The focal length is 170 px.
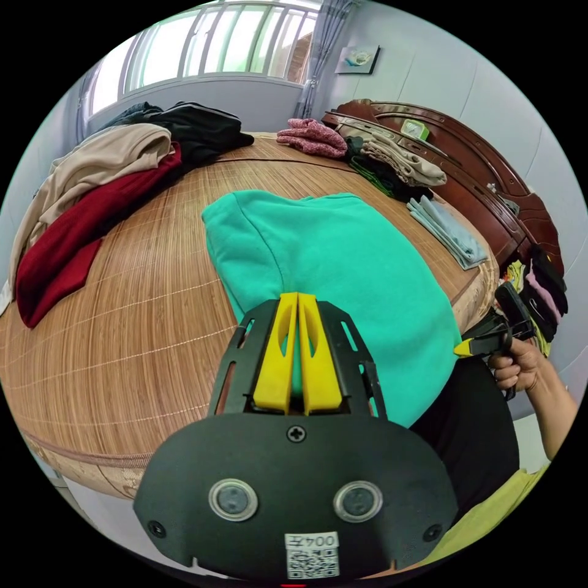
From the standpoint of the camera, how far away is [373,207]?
1.483 ft

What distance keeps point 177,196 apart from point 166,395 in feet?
1.354

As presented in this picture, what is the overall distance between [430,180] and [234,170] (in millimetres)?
814

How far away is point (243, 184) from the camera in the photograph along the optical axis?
14.81 inches

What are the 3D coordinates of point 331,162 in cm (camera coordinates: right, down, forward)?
(18.3, -69.3, 70.2)

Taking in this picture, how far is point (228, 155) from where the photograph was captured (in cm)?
51.3

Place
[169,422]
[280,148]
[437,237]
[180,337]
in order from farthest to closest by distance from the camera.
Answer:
[280,148] > [437,237] > [180,337] > [169,422]

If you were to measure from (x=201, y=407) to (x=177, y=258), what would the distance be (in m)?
0.203

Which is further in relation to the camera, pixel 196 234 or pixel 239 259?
pixel 196 234

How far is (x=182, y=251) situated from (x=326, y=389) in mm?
268

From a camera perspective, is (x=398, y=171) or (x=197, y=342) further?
(x=398, y=171)

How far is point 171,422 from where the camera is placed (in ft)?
0.360

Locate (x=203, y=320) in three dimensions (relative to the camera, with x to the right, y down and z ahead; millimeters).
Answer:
(-103, 24, 176)

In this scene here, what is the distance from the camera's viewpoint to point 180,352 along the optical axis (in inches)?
5.92

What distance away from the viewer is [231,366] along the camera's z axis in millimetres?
74

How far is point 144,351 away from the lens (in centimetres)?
13.8

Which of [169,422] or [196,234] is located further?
[196,234]

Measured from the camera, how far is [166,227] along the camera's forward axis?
0.247m

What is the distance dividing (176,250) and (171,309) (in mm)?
106

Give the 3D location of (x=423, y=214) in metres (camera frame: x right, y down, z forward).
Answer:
(0.479, -0.317, 0.493)

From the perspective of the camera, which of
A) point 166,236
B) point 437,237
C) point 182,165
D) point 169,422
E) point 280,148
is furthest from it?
point 280,148

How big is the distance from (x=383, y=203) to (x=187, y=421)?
73.4 centimetres

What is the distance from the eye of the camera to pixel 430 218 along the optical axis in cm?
46.9
